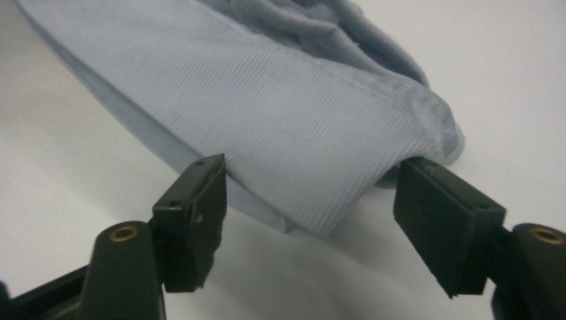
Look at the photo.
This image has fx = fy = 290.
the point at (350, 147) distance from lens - 0.094 m
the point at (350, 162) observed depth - 0.093 m
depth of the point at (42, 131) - 0.186 m
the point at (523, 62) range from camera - 0.250 m
